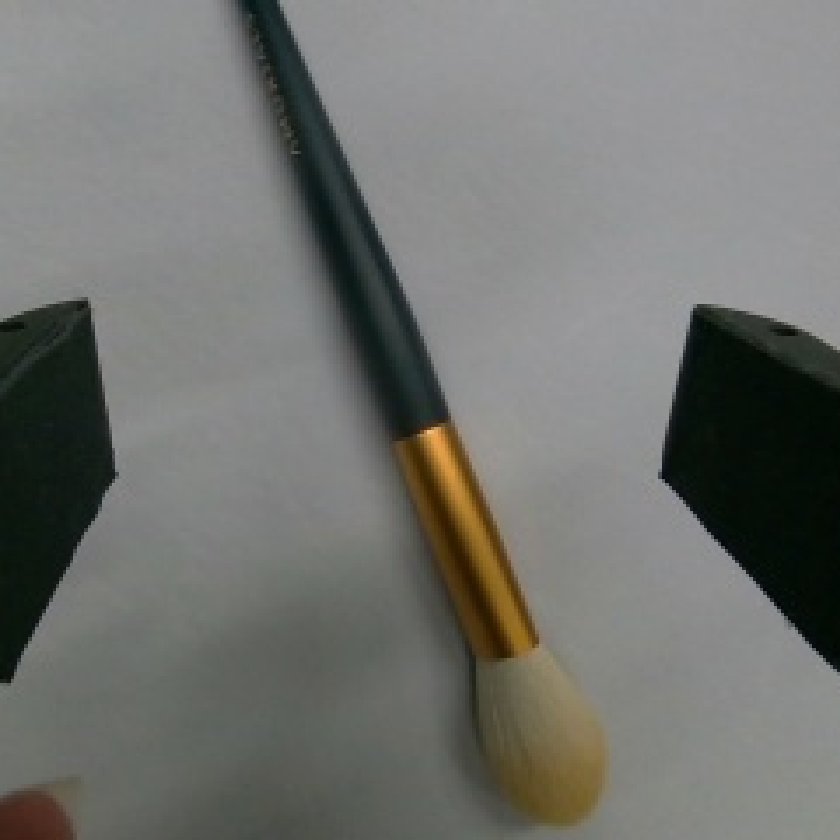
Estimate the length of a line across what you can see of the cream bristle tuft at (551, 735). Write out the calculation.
Actual size ~ 2.4 cm
Endpoints: (483, 751), (599, 725)
Size in pixels = sqrt((599 - 483)**2 + (751 - 725)**2) = 119 px
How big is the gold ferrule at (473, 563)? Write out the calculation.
Actual size ~ 4.7 cm
Endpoints: (421, 432), (510, 656)
Size in pixels = sqrt((510 - 421)**2 + (656 - 432)**2) = 241 px
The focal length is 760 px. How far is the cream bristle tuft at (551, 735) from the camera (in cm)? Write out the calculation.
Depth = focal length * actual size / size in pixels = 760 * 2.4 / 119 = 15.3 cm
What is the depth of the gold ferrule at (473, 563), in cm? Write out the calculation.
Depth = focal length * actual size / size in pixels = 760 * 4.7 / 241 = 14.8 cm
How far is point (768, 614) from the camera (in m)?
0.170
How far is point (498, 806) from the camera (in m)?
0.155
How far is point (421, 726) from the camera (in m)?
0.153
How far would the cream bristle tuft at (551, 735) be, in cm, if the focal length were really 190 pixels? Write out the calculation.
Depth = focal length * actual size / size in pixels = 190 * 2.4 / 119 = 3.8 cm
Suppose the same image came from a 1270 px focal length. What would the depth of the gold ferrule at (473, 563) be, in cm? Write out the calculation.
Depth = focal length * actual size / size in pixels = 1270 * 4.7 / 241 = 24.8 cm
